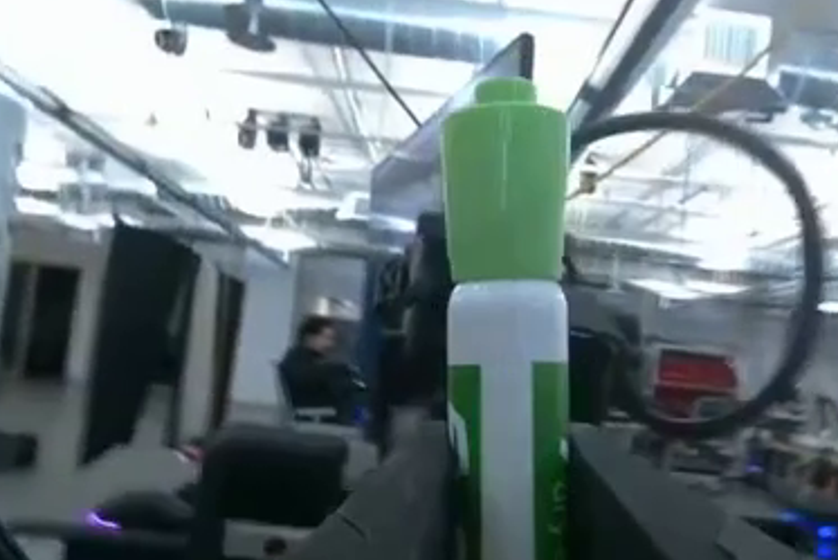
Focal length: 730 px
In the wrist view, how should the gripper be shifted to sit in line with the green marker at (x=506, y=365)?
2 mm left, 17 mm up.
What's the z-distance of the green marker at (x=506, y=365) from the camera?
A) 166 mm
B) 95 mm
B) 95 mm
